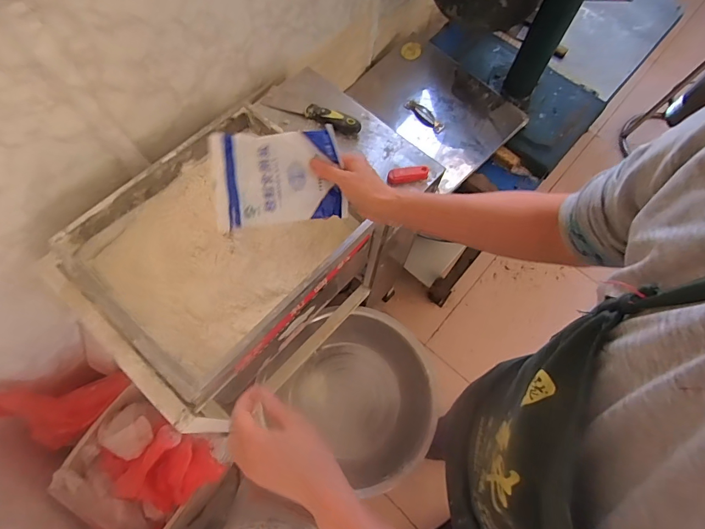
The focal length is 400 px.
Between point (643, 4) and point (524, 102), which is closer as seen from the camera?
point (524, 102)

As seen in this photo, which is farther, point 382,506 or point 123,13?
point 382,506

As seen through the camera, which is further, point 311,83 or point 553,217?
point 311,83

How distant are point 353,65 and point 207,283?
71.5cm

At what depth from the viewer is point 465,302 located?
4.407ft

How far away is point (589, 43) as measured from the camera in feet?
3.603

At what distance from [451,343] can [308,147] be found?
996 millimetres

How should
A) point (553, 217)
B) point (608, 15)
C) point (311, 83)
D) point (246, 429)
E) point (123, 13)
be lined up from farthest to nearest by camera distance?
point (608, 15), point (311, 83), point (123, 13), point (553, 217), point (246, 429)

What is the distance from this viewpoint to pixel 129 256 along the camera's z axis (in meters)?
0.658

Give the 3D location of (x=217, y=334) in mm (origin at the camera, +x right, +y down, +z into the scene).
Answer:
(-211, 109, 629)

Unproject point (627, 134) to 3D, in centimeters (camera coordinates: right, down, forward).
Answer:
(111.8, -53.1, 164.0)

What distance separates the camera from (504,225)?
0.464 metres

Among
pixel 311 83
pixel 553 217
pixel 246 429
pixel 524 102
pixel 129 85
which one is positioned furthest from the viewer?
pixel 524 102

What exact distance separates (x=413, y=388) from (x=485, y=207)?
2.677ft

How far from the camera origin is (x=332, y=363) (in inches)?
46.84

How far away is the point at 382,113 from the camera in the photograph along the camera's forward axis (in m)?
1.112

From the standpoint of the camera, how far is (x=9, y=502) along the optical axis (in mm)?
717

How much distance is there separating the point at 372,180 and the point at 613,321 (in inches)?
12.74

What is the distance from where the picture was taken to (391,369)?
117.7 cm

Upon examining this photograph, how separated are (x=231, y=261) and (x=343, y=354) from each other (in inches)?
23.97

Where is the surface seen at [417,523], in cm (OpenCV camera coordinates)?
(18.5, 74.2, 115.3)

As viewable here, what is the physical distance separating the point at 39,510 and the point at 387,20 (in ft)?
4.247

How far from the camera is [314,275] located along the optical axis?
584mm
